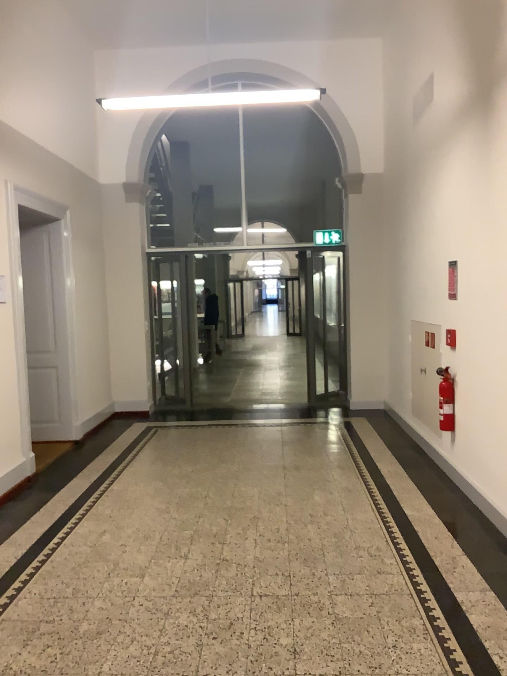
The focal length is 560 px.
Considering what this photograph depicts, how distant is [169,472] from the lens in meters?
4.80

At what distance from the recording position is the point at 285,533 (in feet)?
11.7

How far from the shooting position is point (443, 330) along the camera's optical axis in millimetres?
4578

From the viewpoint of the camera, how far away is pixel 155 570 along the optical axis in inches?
123

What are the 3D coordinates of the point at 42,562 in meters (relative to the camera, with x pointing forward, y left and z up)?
(3.24, 1.21, -1.33)

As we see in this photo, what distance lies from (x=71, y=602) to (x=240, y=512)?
1.37 m

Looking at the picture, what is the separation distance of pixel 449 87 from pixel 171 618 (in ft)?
13.0

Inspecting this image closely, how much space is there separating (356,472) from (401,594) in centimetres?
189

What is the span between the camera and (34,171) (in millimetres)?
4883

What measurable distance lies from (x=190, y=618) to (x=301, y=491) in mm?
1763

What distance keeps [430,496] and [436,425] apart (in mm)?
835

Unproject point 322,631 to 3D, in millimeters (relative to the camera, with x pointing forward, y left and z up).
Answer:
(2537, -314, -1352)

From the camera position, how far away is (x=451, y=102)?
4.16 m

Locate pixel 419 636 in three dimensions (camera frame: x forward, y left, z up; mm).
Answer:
(2475, -735, -1342)

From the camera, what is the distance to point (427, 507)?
12.8ft

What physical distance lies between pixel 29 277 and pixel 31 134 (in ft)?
3.97

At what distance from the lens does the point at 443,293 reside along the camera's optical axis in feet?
14.9

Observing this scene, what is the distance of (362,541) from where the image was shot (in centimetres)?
341
